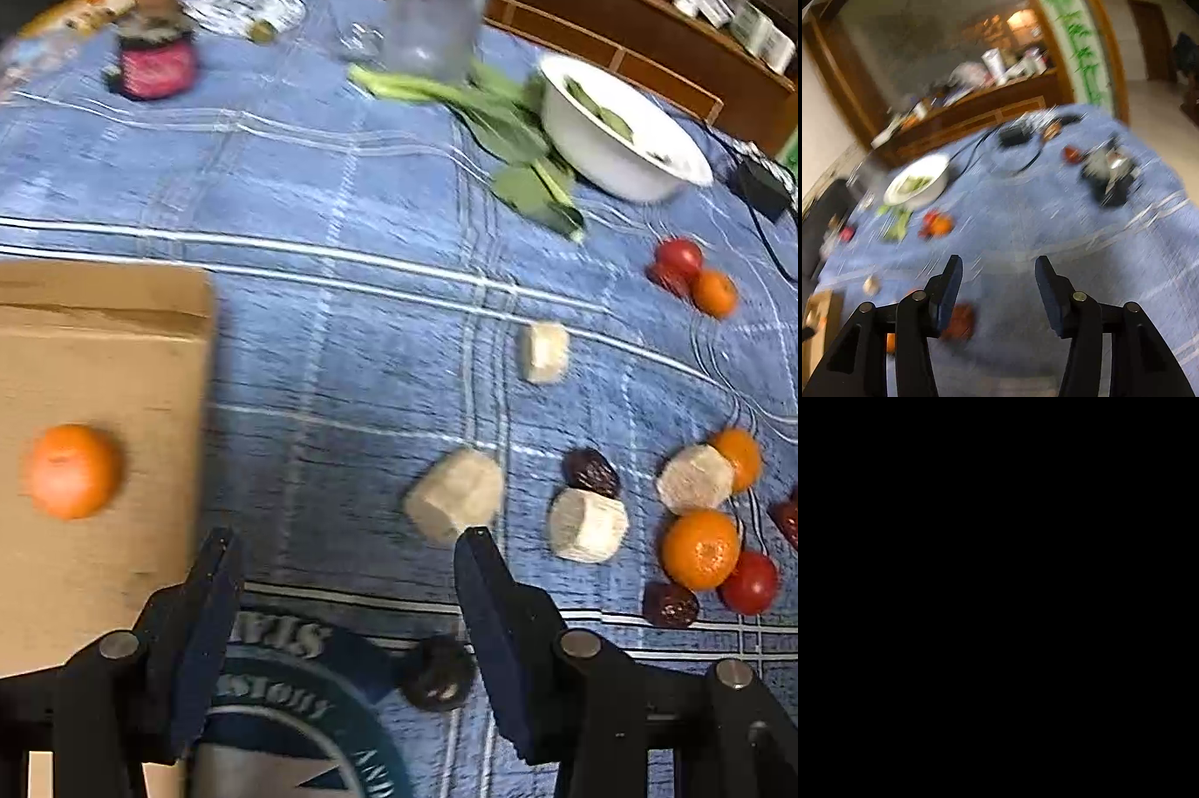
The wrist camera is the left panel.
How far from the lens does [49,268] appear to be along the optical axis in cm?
17.7

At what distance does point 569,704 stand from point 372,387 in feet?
0.563

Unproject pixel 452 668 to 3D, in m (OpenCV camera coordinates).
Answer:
(0.019, 0.088, 0.161)

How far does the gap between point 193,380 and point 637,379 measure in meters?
0.216

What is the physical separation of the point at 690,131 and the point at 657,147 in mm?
178

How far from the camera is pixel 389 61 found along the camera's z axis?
1.170 ft

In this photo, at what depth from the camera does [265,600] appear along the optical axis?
17.4 centimetres

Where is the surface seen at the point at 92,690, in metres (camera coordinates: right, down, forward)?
(-0.043, 0.042, 0.059)

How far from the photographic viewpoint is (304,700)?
0.159 metres

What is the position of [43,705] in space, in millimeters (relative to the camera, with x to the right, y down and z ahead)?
(-54, 48, 60)

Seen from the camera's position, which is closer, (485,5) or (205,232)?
(205,232)

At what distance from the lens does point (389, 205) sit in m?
0.265

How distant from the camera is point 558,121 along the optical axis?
0.325 meters

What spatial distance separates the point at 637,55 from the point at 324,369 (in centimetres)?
85.6

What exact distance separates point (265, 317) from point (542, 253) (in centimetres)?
15.4

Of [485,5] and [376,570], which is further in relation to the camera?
[485,5]

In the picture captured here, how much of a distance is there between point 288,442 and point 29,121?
0.949ft

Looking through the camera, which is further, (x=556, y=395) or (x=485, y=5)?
(x=485, y=5)

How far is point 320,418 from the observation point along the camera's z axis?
0.705 feet

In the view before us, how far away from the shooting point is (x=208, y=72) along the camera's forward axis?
33.7 centimetres

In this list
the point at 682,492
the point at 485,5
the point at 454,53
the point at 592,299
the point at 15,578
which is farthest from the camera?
the point at 454,53

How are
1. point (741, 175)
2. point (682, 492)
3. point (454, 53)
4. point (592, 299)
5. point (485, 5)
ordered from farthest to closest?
1. point (741, 175)
2. point (454, 53)
3. point (485, 5)
4. point (592, 299)
5. point (682, 492)

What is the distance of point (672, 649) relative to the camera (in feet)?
0.644
